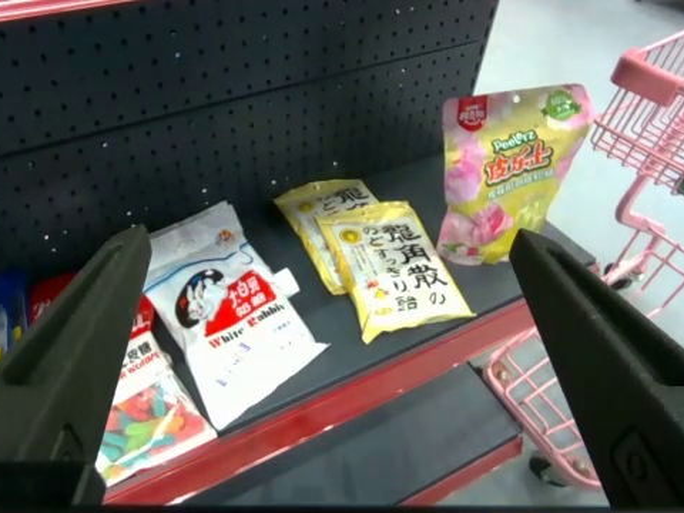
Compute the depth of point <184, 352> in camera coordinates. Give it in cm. 45.3 cm from the camera.
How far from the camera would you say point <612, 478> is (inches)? The camera is 3.6 in from point <612, 478>.
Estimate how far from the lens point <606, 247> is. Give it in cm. Its depth is about 128.9 cm.
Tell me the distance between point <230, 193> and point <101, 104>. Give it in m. Somewhere around 0.193 m.
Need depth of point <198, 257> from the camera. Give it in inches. Roughly 20.0 in.
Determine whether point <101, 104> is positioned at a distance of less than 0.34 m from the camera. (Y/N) N
